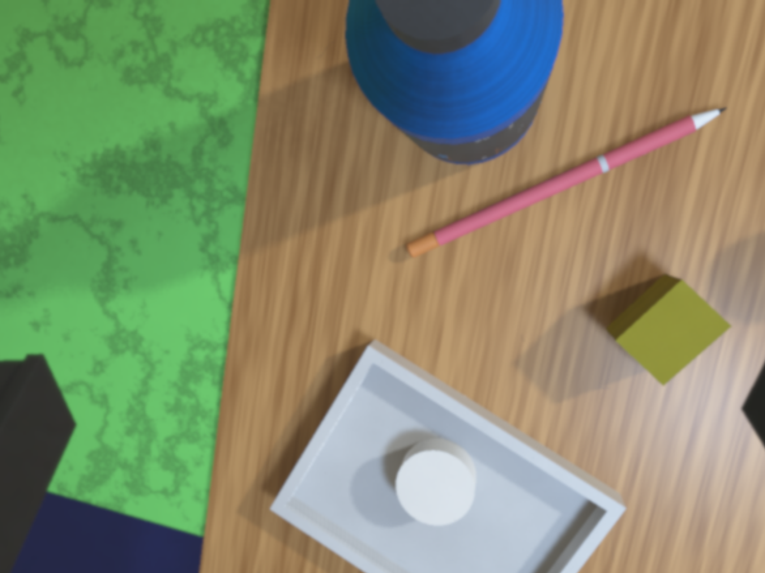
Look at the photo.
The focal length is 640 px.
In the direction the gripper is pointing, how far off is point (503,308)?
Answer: 168 mm.
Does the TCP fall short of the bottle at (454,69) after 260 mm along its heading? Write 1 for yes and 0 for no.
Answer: 0
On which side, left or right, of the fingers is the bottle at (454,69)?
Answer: Right.
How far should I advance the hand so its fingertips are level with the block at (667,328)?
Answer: 132 mm.
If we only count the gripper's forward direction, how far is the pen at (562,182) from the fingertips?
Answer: 187 mm.
